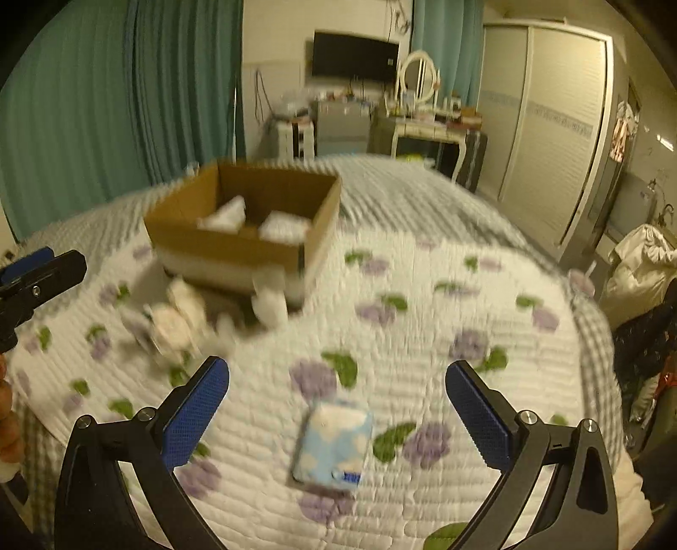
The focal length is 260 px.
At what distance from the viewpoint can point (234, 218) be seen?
1.243 feet

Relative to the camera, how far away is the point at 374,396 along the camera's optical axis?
0.736ft

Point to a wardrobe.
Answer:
(550, 119)

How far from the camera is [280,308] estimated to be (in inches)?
10.76

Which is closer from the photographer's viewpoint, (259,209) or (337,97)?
(259,209)

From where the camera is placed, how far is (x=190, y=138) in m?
1.67

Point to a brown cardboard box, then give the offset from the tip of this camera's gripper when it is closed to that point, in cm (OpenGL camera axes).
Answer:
(237, 250), offset (-10.4, 7.1, -12.4)

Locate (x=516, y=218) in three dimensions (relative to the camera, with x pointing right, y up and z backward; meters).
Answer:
(1.659, 0.603, -1.962)

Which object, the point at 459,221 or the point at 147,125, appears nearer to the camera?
the point at 459,221

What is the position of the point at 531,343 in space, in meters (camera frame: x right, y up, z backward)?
(0.213, -0.066, -0.224)

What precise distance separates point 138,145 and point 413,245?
2284mm

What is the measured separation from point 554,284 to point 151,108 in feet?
8.27

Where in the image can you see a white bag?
[643, 262]

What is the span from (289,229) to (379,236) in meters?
0.17

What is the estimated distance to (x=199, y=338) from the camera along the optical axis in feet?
0.85

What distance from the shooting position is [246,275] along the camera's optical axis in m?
0.27

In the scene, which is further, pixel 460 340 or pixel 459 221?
pixel 459 221

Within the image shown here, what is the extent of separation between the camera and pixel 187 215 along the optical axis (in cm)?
34.1

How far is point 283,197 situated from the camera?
39.9 cm

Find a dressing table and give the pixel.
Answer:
[423, 127]

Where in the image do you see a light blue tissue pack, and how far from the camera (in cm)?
[334, 444], 18.2 cm

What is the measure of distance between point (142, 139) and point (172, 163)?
1.222 ft

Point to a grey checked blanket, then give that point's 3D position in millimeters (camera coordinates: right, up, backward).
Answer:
(415, 191), at (173, 208, -543)
